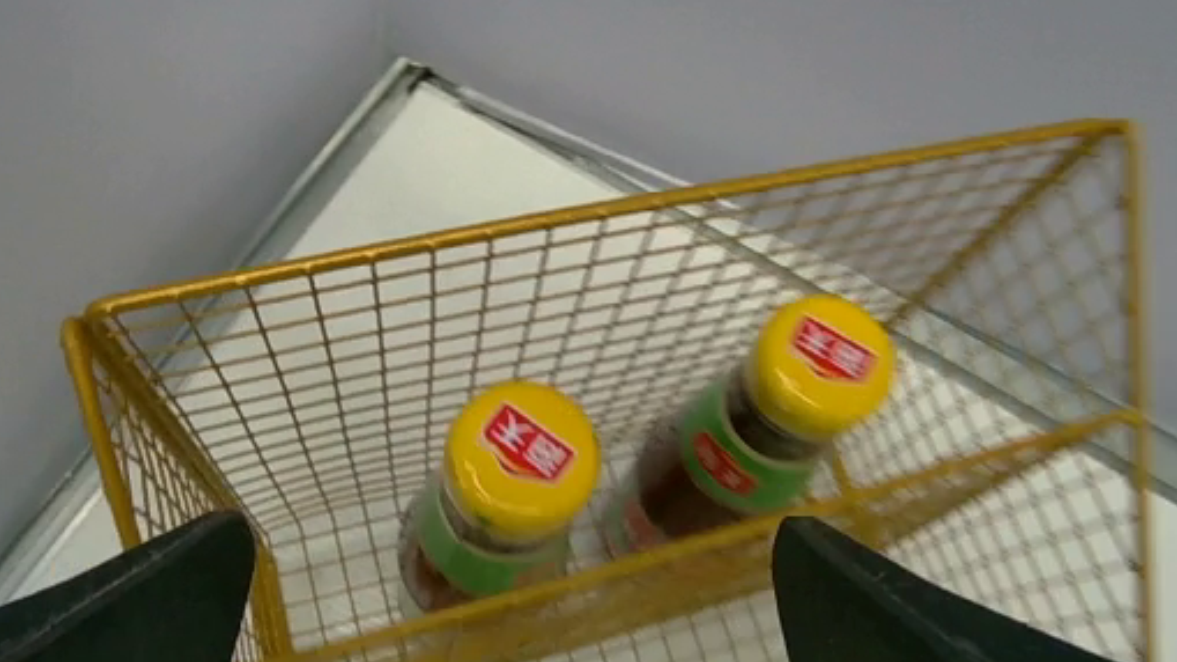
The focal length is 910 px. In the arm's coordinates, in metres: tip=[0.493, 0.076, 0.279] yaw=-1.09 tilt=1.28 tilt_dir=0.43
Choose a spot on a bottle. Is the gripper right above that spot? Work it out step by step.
Bottle: at (731, 459)
Where the gripper would land: (478, 607)
Error right in the picture ≈ 0.068 m
Error up in the picture ≈ 0.044 m
Picture right, in the arm's axes = (cos(yaw), sin(yaw)) = (cos(-1.09), sin(-1.09)) = (0.462, -0.887)
Picture up, in the arm's axes = (-sin(yaw), cos(yaw)) = (0.887, 0.462)
Move = error right × picture right + error up × picture up = 0.068 × (0.462, -0.887) + 0.044 × (0.887, 0.462) = (0.070, -0.040) m
Target = tip + move = (0.493, 0.076) + (0.070, -0.040) = (0.563, 0.036) m
Length of the move = √(0.070² + (-0.040)²) = 0.081 m
Lined up (within 0.02 m)? 0.081 ≥ 0.02, so no
